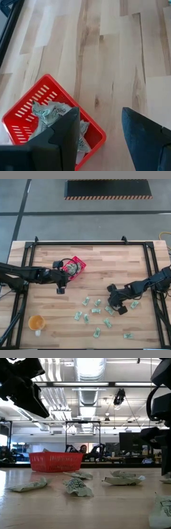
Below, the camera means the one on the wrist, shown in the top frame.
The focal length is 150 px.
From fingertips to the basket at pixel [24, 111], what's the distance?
About 20.8 centimeters from the basket at pixel [24, 111].

